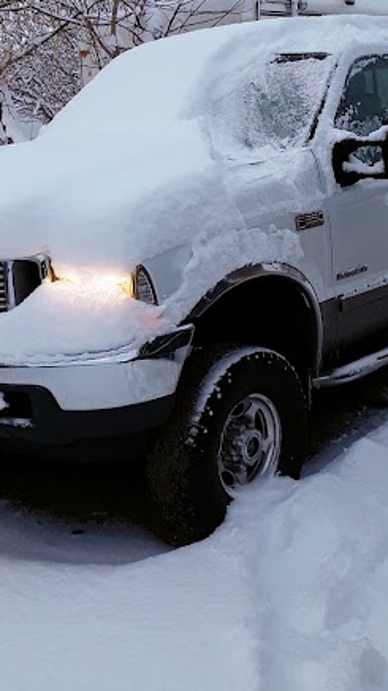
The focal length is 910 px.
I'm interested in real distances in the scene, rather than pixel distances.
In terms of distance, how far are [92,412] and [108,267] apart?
1.61 ft

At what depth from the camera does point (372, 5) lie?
42.0 feet

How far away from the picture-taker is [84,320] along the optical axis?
3052 mm

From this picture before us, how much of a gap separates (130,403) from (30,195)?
2.79ft

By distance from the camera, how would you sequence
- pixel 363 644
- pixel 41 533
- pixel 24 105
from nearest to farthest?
pixel 363 644 → pixel 41 533 → pixel 24 105

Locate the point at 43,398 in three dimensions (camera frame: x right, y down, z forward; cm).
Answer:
(-51, 18, 308)

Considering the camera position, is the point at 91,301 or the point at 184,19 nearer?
the point at 91,301

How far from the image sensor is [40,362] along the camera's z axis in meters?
3.06

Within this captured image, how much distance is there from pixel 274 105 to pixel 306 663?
254cm

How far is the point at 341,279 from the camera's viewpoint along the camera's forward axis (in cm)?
414

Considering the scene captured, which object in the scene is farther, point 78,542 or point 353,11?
point 353,11

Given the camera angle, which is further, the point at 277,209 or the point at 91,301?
the point at 277,209

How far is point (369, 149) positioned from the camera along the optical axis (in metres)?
4.41

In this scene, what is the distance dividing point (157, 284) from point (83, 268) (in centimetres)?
26

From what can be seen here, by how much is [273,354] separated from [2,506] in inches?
52.1

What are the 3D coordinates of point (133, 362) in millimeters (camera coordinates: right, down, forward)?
(-201, 55, 3045)

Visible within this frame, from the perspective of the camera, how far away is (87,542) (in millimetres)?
3558

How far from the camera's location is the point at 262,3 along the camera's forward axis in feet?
36.3

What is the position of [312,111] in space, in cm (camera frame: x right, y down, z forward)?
(54, -107, 414)

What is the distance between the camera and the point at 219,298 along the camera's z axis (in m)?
3.44

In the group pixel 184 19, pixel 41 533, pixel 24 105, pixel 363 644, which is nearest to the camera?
pixel 363 644

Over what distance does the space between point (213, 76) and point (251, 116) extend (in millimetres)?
291

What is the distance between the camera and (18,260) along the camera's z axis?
3.22 metres
